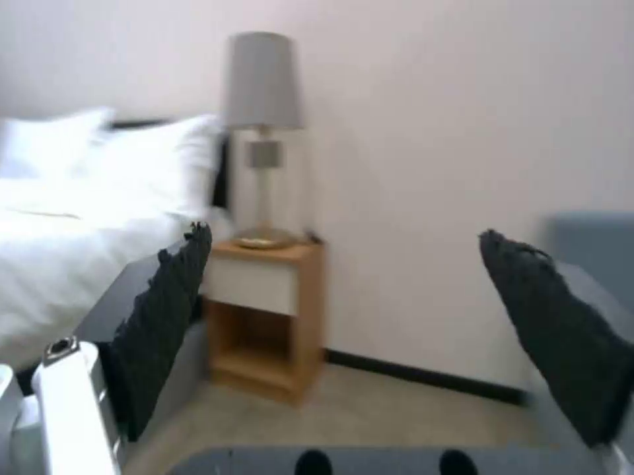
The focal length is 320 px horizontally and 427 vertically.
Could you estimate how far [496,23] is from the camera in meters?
1.13

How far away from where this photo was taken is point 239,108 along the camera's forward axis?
1.16 meters

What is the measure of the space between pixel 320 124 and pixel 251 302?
2.124 feet

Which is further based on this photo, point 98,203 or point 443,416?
point 443,416

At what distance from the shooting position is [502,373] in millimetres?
1255

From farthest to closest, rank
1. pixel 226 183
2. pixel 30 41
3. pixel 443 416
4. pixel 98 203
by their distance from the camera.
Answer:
pixel 30 41, pixel 226 183, pixel 443 416, pixel 98 203

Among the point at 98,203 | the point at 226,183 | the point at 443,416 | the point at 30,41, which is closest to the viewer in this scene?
the point at 98,203

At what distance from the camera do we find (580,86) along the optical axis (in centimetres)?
107.2

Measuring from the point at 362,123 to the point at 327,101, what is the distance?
0.571ft

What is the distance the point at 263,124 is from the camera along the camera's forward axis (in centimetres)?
115.9

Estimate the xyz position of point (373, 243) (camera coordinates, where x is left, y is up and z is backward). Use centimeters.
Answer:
(-24.0, -1.5, -137.9)

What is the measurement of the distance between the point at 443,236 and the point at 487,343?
1.179 feet

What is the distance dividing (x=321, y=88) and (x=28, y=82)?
1994 mm

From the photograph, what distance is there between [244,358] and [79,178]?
110.9cm

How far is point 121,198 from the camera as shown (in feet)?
3.33

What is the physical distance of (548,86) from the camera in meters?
1.10

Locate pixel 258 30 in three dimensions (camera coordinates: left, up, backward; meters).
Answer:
(0.268, 0.713, -1.453)

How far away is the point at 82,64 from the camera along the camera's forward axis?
73.53 inches

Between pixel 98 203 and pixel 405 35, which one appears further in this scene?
pixel 405 35

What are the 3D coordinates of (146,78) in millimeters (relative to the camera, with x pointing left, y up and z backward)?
(916, 648, -1714)

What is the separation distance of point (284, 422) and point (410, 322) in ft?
1.96

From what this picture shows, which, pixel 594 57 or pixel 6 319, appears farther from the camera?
pixel 594 57

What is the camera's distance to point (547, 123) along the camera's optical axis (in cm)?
111.7
